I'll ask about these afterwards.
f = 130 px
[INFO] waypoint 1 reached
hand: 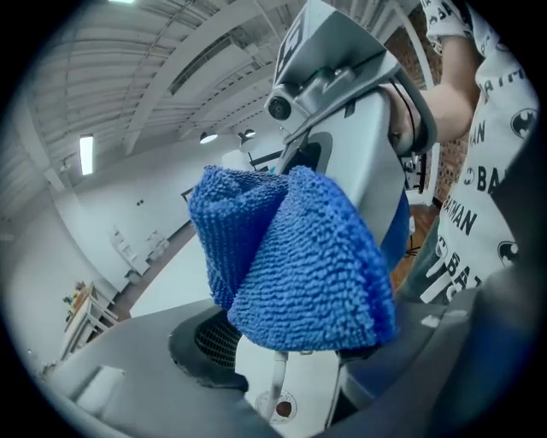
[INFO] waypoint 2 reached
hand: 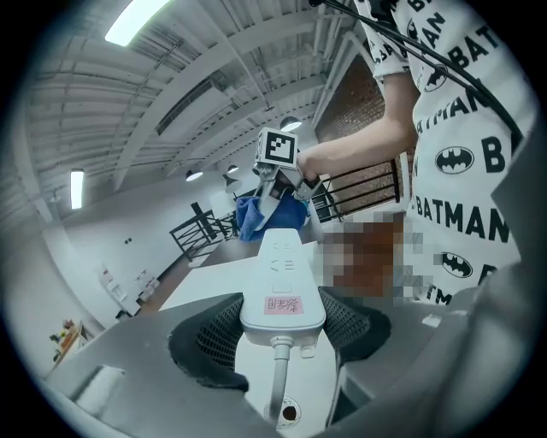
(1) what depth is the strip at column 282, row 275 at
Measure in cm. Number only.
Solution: 11.5
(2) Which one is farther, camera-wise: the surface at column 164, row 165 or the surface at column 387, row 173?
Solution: surface at column 164, row 165
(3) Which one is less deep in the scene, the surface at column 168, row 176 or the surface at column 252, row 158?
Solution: surface at column 168, row 176
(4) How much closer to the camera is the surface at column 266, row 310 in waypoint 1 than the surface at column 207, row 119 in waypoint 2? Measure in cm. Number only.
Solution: 197.1
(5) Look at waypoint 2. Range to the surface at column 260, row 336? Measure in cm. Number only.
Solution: 7.3
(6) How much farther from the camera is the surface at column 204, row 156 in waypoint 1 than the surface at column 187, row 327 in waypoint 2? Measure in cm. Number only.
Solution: 372.8
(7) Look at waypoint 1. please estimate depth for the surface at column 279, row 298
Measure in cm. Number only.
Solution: 4.3
